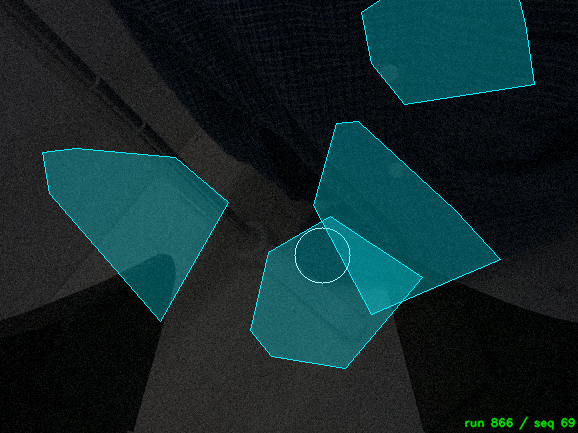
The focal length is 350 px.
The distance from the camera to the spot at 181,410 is 0.431m.
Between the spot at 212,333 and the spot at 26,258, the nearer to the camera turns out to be the spot at 212,333.
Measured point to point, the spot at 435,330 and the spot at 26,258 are 0.638m apart.
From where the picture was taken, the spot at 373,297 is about 0.408m away.
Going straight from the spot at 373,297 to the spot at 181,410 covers 0.276m.
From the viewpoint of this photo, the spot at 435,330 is 0.097m away.
